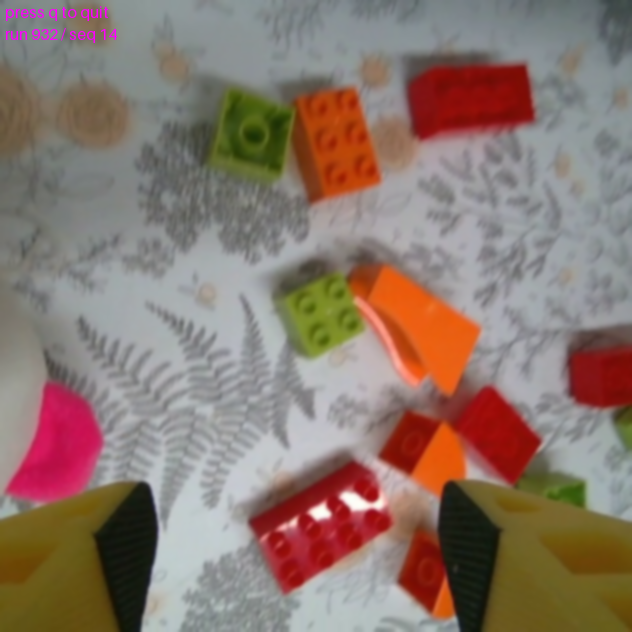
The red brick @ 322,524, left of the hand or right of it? right
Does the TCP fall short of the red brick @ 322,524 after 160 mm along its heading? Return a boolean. false
